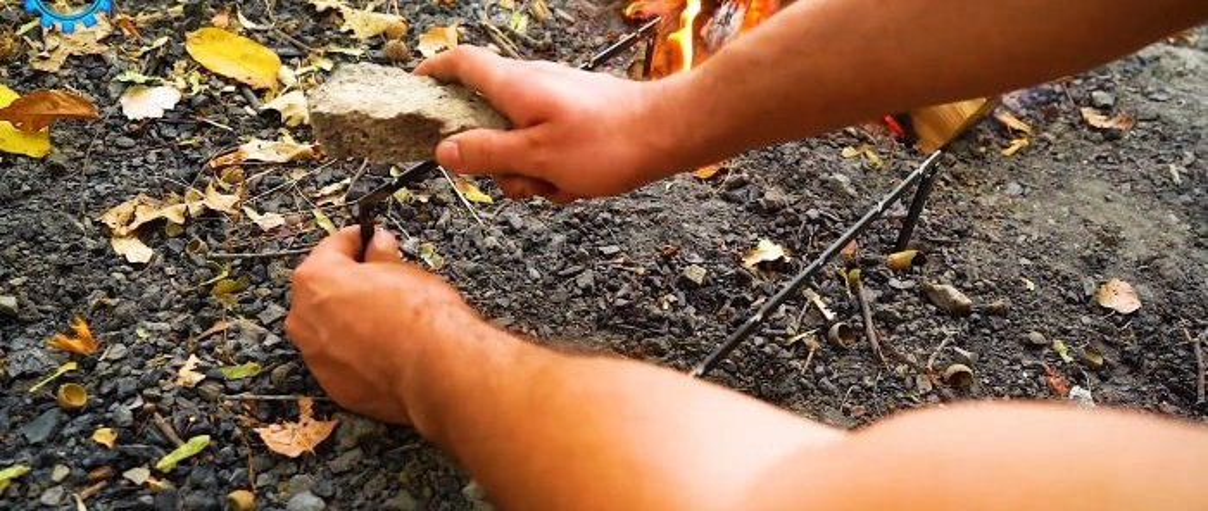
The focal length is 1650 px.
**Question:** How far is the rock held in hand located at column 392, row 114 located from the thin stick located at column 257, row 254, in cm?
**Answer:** 15.8 cm

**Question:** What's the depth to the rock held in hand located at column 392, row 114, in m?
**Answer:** 1.051 m

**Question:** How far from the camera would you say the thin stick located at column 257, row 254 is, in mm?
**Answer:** 1132 mm

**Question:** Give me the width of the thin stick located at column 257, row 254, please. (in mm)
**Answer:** 4 mm

